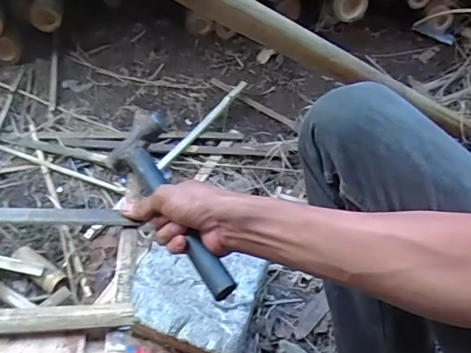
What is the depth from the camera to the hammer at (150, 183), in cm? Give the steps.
Edges: (135, 118), (216, 301)
Physical span across the line of sight ≈ 21.1 cm
Span in pixels = √((216 − 135)² + (301 − 118)²) = 200 px
Focal length ≈ 430 px
Depth = focal length × physical span ÷ span in pixels = 430 × 21.1 ÷ 200 = 45.4 cm
